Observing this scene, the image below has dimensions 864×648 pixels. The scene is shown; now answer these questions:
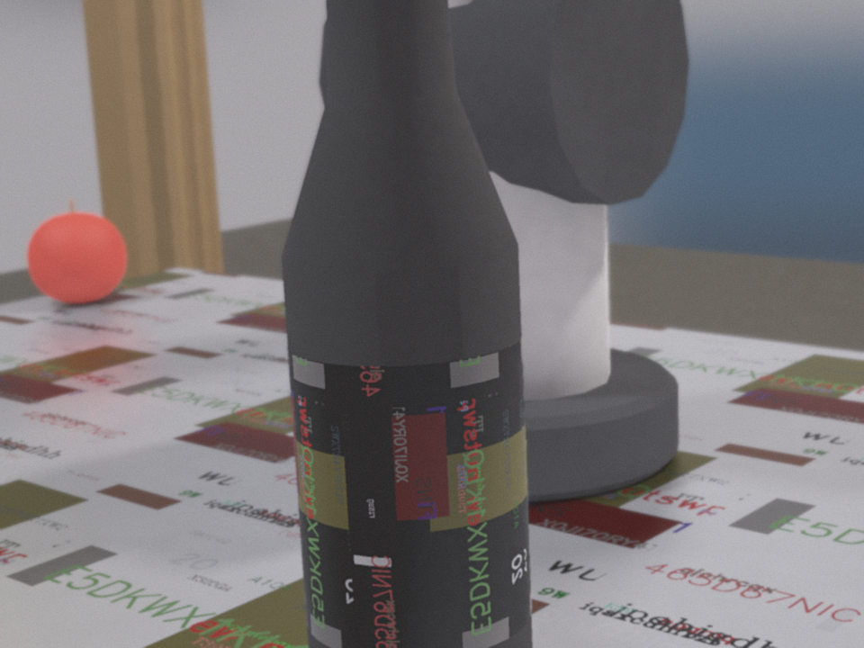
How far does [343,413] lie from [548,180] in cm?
25.0

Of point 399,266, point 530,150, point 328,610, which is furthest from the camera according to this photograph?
point 530,150

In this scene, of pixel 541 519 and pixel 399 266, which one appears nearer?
pixel 399 266

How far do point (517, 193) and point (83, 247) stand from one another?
513 millimetres

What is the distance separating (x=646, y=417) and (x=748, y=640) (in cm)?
16.0

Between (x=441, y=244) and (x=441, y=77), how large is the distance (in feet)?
0.135

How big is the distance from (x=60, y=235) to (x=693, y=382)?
48.1cm

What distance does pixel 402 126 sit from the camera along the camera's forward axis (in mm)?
354

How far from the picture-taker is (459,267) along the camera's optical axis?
0.353 m

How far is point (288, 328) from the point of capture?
37.4 cm

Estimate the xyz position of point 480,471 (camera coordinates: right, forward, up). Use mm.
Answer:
(12, 366, -36)

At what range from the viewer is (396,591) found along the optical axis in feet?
1.202

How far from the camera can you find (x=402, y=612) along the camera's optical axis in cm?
36.8

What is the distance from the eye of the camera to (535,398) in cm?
62.1

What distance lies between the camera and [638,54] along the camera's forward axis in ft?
1.985

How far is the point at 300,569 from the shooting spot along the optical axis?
543 millimetres

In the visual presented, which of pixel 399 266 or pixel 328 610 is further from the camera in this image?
pixel 328 610

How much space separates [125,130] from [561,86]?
374.7 cm

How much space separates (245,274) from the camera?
225.52 inches

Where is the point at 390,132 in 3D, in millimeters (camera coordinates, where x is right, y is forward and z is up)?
(-10, 354, 45)

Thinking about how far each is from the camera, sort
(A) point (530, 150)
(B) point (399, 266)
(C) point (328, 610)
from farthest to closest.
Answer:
(A) point (530, 150), (C) point (328, 610), (B) point (399, 266)

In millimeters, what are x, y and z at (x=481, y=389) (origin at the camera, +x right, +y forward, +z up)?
(12, 362, -16)

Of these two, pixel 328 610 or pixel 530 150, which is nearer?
pixel 328 610
